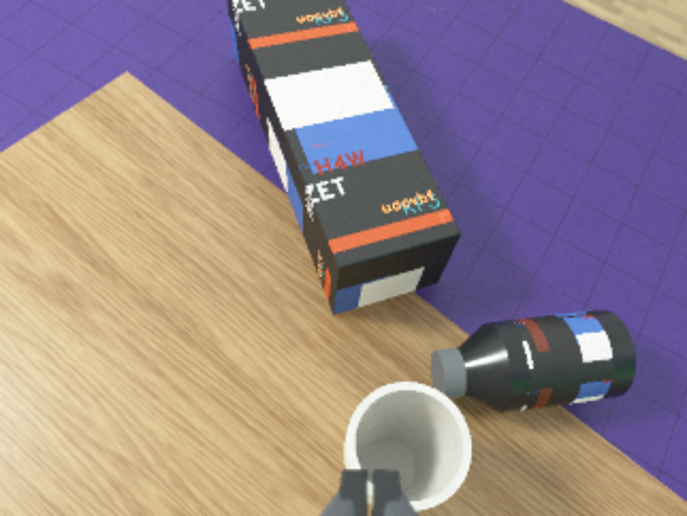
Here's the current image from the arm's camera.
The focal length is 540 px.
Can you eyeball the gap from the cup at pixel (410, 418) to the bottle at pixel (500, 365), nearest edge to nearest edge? approx. 2.3 centimeters
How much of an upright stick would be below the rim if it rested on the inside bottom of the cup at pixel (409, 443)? approx. 7.8 centimeters
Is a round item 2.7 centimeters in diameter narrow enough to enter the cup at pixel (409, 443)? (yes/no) yes
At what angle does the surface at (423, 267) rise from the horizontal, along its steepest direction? approx. 90 deg
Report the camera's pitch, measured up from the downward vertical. approx. 30 deg
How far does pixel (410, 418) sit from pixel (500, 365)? approx. 6.0 centimeters
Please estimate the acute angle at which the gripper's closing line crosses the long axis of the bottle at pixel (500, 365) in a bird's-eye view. approx. 10 deg
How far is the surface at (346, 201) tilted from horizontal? approx. 0 deg
